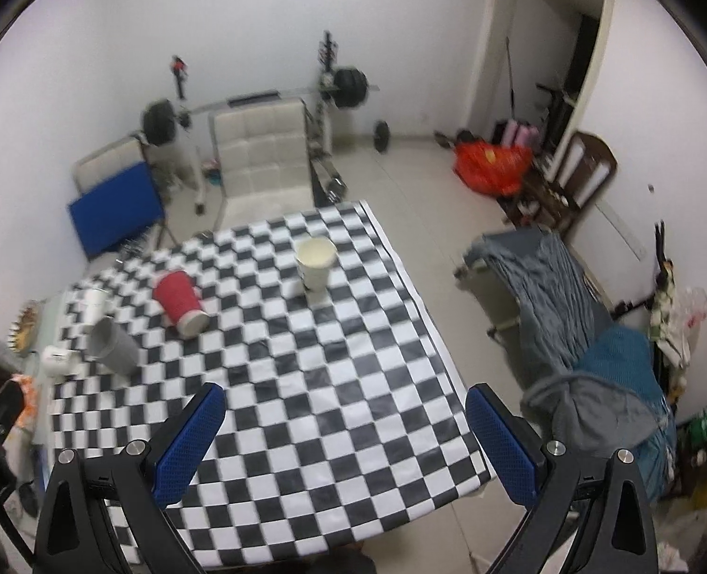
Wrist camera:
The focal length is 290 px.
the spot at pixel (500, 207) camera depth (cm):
213
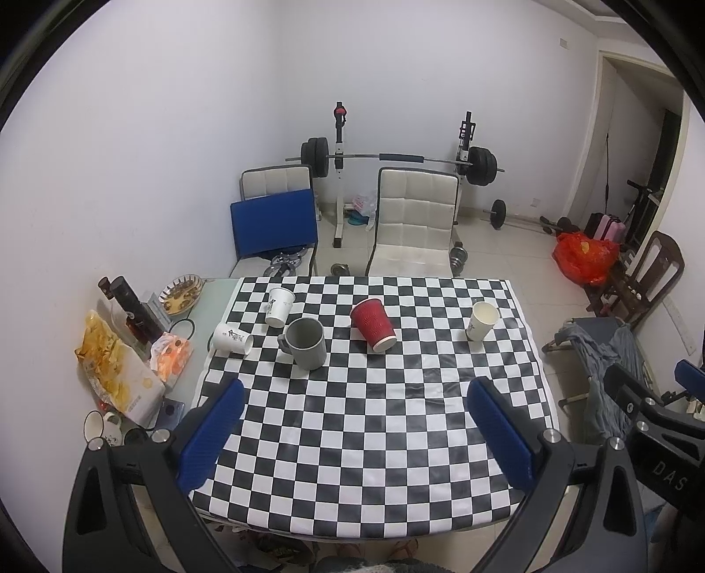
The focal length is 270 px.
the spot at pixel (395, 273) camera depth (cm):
131
